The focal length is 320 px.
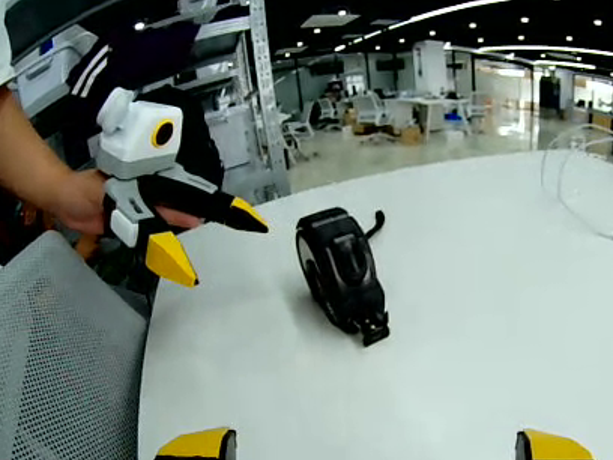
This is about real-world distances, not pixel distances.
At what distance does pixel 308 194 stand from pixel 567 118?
5.866 metres

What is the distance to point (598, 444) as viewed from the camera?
9.3 cm

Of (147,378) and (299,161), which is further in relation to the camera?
(299,161)

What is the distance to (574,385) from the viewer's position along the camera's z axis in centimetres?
13.7

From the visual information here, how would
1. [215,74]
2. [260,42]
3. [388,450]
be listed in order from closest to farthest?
[388,450]
[260,42]
[215,74]

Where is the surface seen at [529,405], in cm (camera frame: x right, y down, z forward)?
(13.5, 10.8, 14.0)

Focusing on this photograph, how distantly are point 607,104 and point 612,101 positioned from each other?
151 millimetres

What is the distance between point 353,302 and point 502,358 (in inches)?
4.72

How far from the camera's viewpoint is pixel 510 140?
3778 millimetres

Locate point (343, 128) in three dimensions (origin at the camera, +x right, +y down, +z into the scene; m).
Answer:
(0.539, -1.664, 5.011)

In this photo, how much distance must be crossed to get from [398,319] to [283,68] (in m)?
5.792

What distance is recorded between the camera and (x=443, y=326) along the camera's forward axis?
22.5cm

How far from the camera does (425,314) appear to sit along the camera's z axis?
242mm

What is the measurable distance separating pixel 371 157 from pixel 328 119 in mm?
1728

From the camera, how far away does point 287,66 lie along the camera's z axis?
5.189 meters

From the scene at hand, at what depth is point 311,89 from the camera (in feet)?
17.351

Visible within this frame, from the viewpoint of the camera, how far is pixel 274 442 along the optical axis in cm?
16.7

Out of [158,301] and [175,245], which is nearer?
[175,245]

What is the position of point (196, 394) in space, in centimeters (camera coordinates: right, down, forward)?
(-9.3, 12.3, 21.7)

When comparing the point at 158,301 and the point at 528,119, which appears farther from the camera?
the point at 528,119

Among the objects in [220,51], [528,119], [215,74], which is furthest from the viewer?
[528,119]

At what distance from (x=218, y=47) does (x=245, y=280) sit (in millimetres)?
1087

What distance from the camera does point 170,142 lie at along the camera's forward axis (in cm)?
27.8
